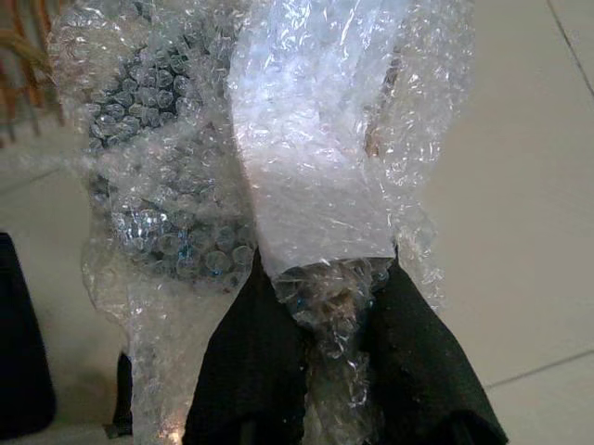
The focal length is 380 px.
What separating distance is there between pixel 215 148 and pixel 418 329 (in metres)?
0.083

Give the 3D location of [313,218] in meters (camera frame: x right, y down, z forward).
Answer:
(0.003, 0.000, 0.071)

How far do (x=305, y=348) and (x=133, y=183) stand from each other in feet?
0.308

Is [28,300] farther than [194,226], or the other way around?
[28,300]

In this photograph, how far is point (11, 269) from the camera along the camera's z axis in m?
0.557

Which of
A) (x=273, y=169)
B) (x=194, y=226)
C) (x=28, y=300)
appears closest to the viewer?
(x=273, y=169)

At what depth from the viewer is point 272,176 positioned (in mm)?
83

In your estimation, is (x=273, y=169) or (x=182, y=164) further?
(x=182, y=164)

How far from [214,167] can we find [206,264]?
0.100 ft

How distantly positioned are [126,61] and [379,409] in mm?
142

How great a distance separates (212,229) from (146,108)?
0.055m

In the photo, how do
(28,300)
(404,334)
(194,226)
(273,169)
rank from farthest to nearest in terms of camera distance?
(28,300), (194,226), (273,169), (404,334)

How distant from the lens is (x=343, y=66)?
0.097 meters

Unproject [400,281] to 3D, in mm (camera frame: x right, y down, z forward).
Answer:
(19, 12, 71)

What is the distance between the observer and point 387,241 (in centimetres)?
6.6

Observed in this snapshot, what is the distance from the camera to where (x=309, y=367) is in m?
0.065

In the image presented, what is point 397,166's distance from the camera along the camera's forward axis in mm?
98

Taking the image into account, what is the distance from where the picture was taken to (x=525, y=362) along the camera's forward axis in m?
0.473

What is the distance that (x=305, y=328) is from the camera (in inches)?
2.55

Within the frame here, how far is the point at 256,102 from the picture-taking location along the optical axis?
9.5cm

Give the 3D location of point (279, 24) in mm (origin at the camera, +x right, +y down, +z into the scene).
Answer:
(-5, -50, 98)

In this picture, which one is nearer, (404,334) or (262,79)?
(404,334)

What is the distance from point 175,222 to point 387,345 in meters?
0.081
